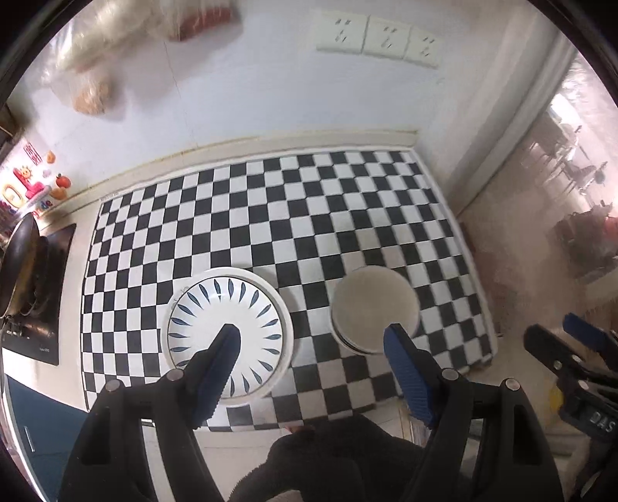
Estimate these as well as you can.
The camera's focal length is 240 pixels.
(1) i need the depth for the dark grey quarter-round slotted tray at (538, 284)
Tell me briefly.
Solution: I can't spot any dark grey quarter-round slotted tray.
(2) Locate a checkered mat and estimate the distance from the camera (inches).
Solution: (309, 201), 18.3 inches
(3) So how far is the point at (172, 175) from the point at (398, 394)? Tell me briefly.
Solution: Best guess: 26.2 inches.
